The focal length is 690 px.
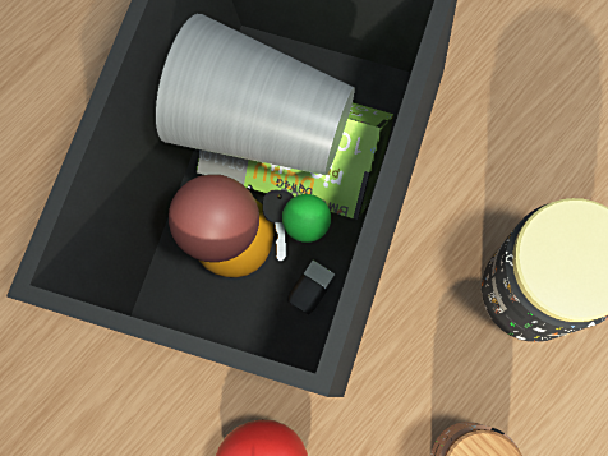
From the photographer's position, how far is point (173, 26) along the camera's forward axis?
511mm

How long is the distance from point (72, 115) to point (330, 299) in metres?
0.286

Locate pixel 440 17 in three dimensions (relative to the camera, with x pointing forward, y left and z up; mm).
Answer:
(441, -88, 136)

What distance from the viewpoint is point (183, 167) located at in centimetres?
60.7

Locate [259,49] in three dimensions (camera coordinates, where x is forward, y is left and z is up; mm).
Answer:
(454, 28, 116)

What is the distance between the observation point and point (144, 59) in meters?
0.485

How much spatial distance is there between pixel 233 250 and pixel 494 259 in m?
0.192

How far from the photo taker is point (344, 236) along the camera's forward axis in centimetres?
58.5

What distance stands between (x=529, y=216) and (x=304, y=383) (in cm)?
18.8

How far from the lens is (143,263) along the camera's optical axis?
1.914 ft

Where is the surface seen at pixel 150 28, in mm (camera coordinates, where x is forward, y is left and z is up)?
(479, 102, 134)

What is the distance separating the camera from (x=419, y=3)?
0.506m

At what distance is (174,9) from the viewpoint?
1.658 ft

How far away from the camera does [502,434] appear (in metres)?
0.448

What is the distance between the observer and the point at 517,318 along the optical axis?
0.476 meters
